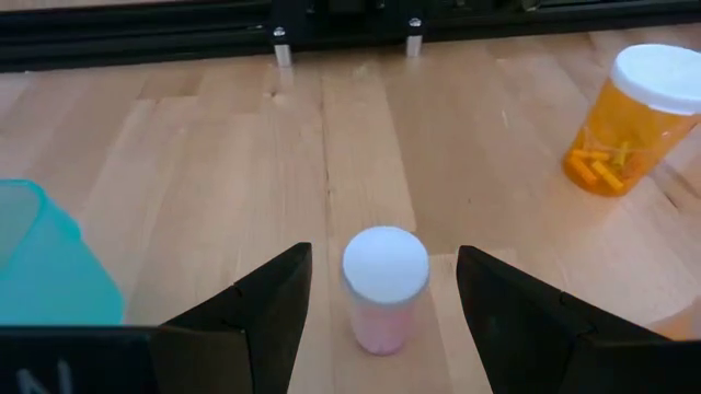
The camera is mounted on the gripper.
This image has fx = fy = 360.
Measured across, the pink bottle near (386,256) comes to 2 centimetres.
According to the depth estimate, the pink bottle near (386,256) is 11 centimetres from the camera.
